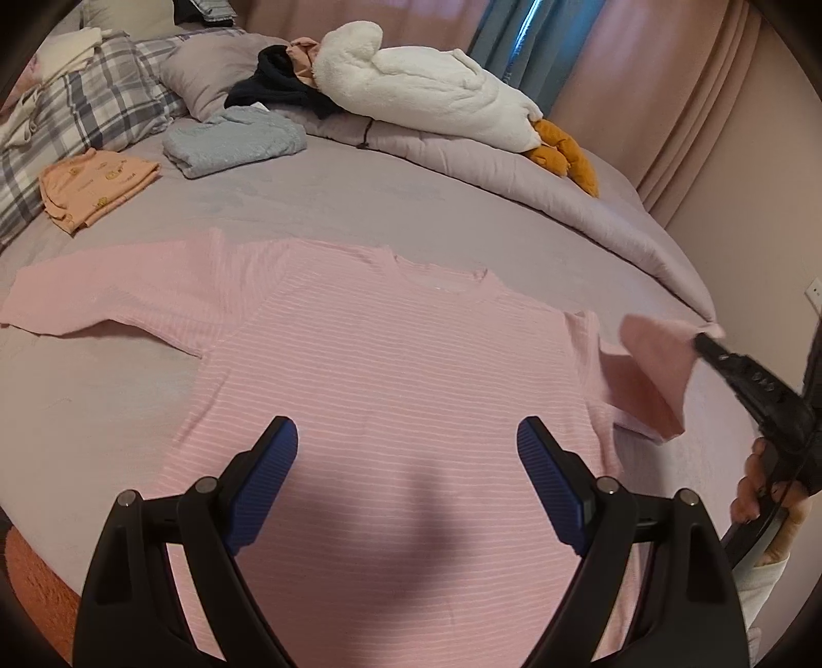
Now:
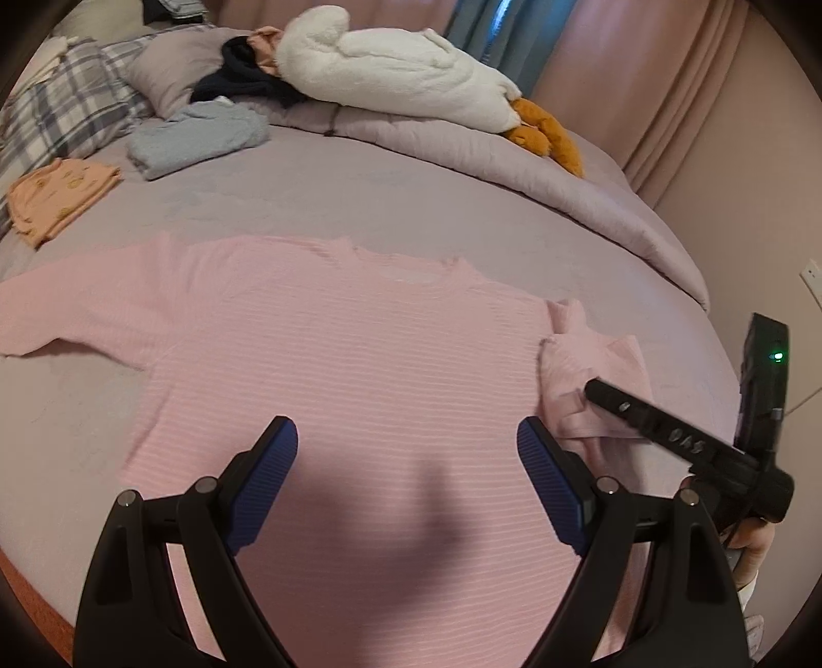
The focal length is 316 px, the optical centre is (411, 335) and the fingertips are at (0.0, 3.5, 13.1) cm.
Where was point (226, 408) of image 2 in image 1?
[283, 393]
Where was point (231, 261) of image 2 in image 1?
[281, 261]
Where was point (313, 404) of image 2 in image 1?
[362, 392]
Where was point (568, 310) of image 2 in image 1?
[585, 321]
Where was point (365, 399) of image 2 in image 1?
[407, 389]
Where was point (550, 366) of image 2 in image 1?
[568, 371]
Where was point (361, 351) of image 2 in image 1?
[403, 347]
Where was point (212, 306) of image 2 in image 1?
[266, 300]
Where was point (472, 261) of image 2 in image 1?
[499, 274]
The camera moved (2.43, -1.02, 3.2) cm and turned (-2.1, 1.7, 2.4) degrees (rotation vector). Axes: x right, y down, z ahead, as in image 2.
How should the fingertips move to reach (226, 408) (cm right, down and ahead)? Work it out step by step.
Same point in image 1: (283, 393)
Lens distortion: too large to triangulate
Depth ~ 17.6 cm
Right of the camera ~ -12.0 cm
Down from the camera ~ 4.7 cm
From the fingertips = (right, down, depth) - fingertips = (-12.0, 4.7, 17.6) - (0.0, 3.5, 13.1) = (-12.0, 1.2, 4.5) cm
If I closed now, would that point be between the fingertips? no
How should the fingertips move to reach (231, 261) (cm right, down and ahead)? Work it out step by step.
Same point in image 1: (281, 261)
Lens distortion: too large to triangulate
Depth ~ 25.0 cm
Right of the camera ~ -16.5 cm
Down from the camera ~ -6.8 cm
From the fingertips = (right, down, depth) - fingertips = (-16.5, -6.8, 25.0) - (0.0, 3.5, 13.1) = (-16.5, -10.3, 11.9) cm
If I closed now, would that point be between the fingertips? no
